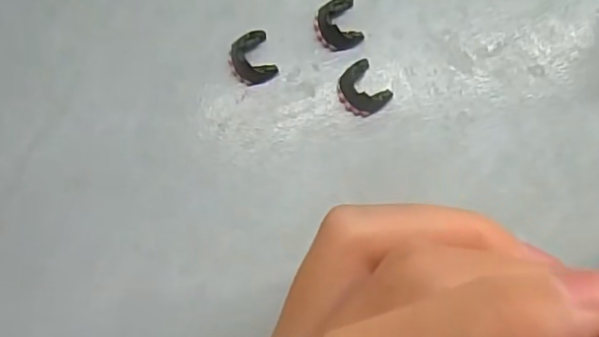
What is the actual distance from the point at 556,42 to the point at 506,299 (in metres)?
0.124

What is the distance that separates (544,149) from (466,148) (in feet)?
0.075

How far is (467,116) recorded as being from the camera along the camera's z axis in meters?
0.176

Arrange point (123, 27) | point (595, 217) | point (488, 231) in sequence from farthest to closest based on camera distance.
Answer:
point (123, 27)
point (595, 217)
point (488, 231)

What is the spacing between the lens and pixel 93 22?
0.189m

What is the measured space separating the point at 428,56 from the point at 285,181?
6.0cm

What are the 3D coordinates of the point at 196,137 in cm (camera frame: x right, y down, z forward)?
(-3.3, -1.0, 18.2)

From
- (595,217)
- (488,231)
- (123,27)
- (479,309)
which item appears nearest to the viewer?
(479,309)

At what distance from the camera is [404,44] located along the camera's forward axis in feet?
0.593

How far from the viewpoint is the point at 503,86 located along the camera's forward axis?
177 millimetres

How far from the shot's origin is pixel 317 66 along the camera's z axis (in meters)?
0.181

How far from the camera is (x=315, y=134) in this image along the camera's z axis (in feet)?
0.589

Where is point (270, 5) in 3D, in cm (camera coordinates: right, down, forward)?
(-0.9, -5.3, 18.5)

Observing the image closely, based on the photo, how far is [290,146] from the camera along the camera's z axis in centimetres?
17.9

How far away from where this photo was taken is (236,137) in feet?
0.593

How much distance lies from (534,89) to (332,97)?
62mm

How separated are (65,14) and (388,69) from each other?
10.9cm

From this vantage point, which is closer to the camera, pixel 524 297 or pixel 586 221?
pixel 524 297

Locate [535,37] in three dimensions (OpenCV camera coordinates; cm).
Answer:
(7.3, -4.0, 17.7)

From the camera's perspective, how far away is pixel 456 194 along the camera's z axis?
17.5 centimetres

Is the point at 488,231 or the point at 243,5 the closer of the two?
the point at 488,231

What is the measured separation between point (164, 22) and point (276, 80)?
43 mm
